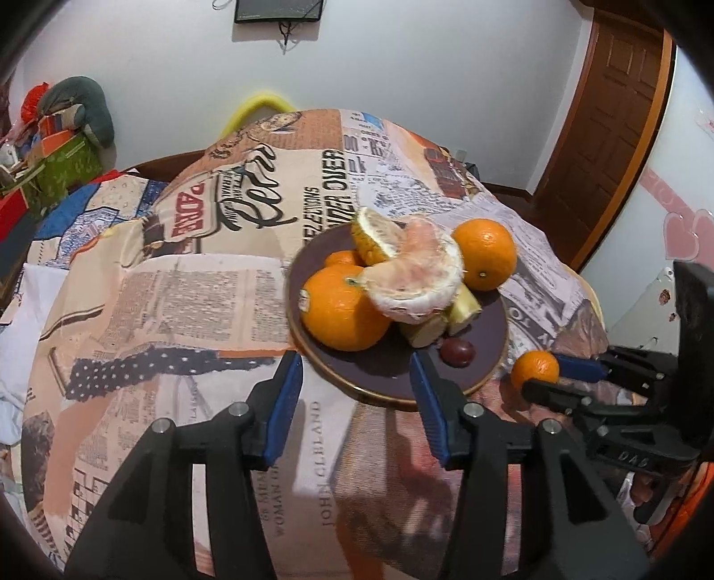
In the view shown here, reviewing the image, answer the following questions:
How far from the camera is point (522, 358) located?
16.7cm

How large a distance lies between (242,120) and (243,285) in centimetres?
131.3

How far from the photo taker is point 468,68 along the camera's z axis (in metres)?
1.137

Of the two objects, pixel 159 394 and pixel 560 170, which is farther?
pixel 560 170

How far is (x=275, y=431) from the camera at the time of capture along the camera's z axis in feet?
0.241

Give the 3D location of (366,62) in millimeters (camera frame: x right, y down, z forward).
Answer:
(44, -1154, 1056)

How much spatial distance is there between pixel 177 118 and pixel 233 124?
1.061 feet

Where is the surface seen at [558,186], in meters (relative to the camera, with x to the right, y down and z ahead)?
(1.610, -0.815, 1.653)

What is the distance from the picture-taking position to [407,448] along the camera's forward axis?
0.480 ft

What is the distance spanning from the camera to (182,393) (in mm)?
137

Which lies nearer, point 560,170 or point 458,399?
point 458,399

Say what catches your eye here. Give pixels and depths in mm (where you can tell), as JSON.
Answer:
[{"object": "wooden door", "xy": [611, 116]}, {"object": "small mandarin", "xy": [534, 368], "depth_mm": 154}, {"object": "dark round plate", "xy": [472, 375], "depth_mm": 184}]

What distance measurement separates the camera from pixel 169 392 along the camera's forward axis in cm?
13.4

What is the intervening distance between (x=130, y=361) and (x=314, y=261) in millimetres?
174

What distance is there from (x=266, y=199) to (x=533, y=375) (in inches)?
14.57

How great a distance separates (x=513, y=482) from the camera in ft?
0.420

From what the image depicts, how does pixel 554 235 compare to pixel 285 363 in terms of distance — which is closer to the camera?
pixel 285 363

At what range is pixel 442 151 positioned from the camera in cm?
61.0
